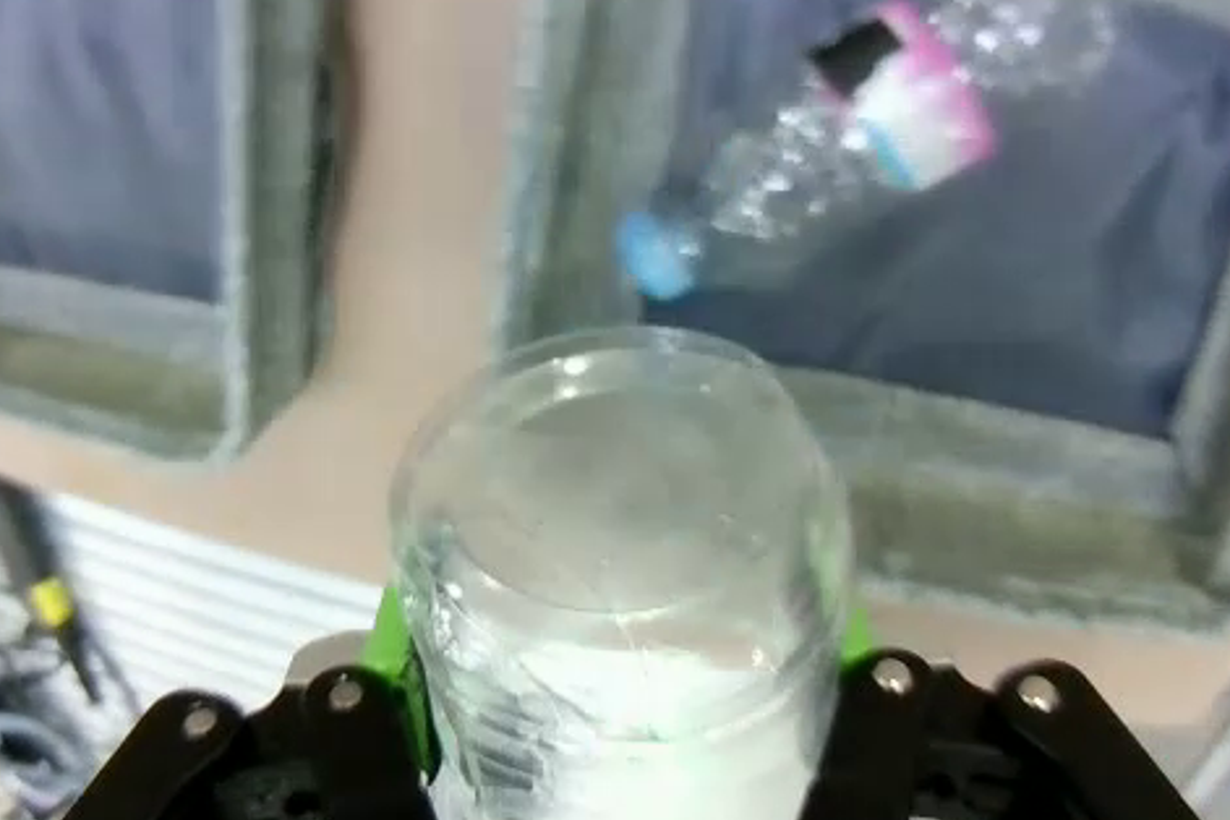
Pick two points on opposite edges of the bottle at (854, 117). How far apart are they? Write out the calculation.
Actual size ≈ 4.9 cm
Endpoints: (809, 51), (905, 191)
Size in pixels = √((905 - 809)² + (191 - 51)²) = 170 px
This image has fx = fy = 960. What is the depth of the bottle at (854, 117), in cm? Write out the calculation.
Depth = focal length × actual size / size in pixels = 960 × 4.9 / 170 = 27.7 cm
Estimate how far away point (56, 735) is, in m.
0.82
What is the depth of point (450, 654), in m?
0.11
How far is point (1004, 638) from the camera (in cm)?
37.7
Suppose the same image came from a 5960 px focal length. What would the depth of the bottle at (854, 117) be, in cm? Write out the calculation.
Depth = focal length × actual size / size in pixels = 5960 × 4.9 / 170 = 171.8 cm
